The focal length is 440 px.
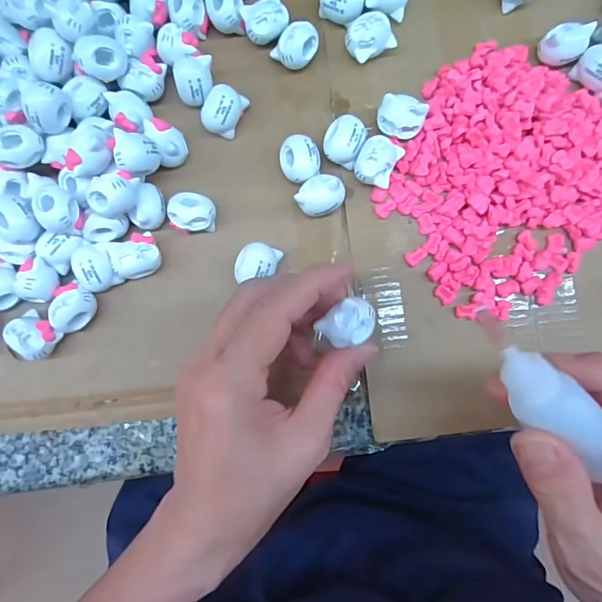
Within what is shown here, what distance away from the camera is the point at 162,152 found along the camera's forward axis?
0.795 feet

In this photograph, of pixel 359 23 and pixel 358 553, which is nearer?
pixel 359 23

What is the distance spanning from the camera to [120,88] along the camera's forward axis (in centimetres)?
24.9

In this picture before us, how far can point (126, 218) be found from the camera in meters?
0.24

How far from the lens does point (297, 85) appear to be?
261 millimetres

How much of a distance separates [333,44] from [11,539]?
1.22 metres

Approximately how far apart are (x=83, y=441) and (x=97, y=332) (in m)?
0.06

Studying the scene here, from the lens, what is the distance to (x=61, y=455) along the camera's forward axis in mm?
254

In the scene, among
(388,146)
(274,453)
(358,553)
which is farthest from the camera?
(358,553)

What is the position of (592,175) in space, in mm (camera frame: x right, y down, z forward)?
(158, -68, 237)

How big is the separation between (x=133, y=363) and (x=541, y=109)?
267mm

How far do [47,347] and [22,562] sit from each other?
1091mm

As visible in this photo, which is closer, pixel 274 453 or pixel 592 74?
pixel 274 453

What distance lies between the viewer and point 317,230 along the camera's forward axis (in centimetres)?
25.6

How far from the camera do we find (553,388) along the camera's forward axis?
0.15 metres

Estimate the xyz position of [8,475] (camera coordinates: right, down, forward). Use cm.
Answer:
(-16.9, 10.1, 25.3)

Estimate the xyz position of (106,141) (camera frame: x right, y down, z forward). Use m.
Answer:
(-0.100, -0.082, 0.226)

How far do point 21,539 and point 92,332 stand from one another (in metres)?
1.07

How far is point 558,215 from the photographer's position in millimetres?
243

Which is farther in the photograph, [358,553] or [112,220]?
[358,553]

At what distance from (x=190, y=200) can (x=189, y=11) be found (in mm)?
110

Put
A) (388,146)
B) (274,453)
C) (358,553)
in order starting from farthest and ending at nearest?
(358,553) > (388,146) > (274,453)

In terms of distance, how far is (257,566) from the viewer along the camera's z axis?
0.34 m
